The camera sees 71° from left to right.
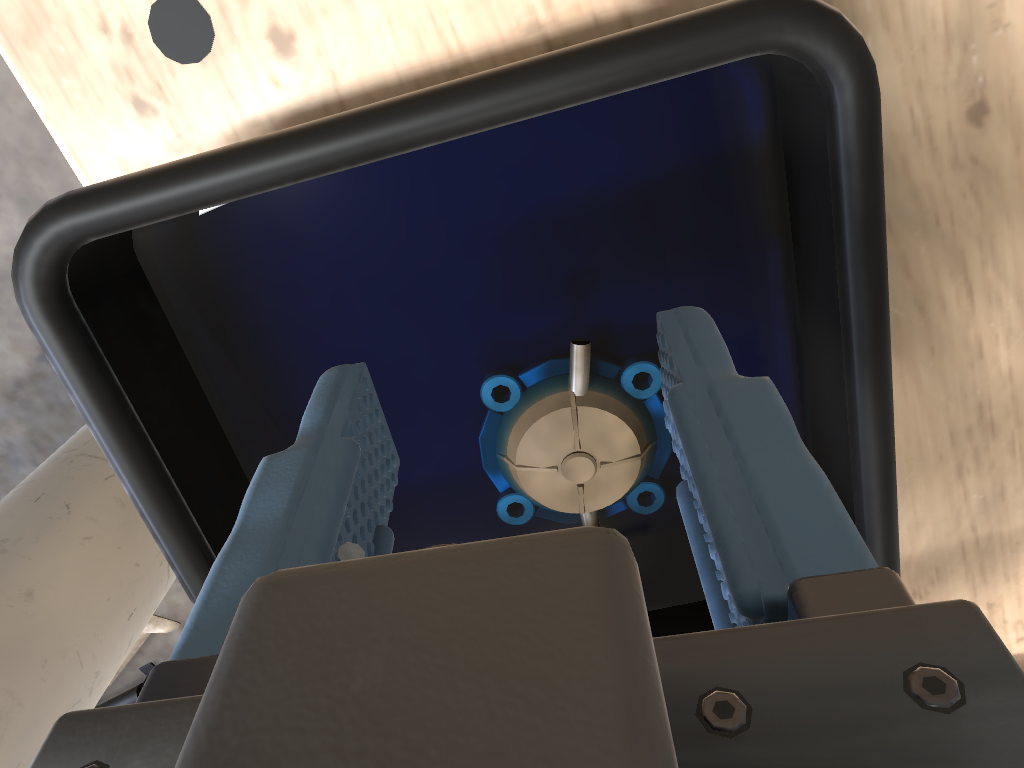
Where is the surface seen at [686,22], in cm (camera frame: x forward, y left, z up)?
(15.0, -3.6, 7.5)

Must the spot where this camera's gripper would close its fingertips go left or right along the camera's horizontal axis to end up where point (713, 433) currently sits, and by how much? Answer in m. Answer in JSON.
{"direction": "right", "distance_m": 0.029}

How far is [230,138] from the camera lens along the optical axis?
22.2 cm

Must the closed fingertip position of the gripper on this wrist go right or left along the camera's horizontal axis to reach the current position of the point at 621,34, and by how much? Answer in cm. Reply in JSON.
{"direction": "right", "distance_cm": 2.1}

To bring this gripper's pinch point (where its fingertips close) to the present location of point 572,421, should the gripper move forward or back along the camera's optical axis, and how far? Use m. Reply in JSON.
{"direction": "forward", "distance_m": 0.076}

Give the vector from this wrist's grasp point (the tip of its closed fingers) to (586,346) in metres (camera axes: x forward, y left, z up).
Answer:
(0.070, -0.022, 0.013)

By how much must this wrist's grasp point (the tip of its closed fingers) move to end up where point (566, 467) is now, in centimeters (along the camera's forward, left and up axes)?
(7.9, -1.6, -2.6)

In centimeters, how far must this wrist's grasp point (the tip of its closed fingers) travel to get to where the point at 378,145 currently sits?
6.3

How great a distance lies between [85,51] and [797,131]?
0.666ft

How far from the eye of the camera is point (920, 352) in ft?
0.82

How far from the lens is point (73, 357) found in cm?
18.3

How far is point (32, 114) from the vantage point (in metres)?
1.05

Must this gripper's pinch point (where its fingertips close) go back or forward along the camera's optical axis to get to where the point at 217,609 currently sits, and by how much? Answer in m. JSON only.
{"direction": "back", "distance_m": 0.059}

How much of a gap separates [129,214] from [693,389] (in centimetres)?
13.3

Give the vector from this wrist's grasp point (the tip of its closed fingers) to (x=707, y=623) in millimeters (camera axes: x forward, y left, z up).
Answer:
(107, -70, -86)

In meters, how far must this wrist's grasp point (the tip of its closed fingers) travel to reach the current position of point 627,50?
0.07

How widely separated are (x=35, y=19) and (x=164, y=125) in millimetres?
42

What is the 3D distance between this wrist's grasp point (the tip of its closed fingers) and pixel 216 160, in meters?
0.09

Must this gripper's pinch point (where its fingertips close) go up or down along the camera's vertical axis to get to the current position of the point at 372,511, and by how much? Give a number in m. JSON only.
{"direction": "down", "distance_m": 0.024}

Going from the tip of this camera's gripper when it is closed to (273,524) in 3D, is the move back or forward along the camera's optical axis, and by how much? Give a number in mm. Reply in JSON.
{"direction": "back", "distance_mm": 46}
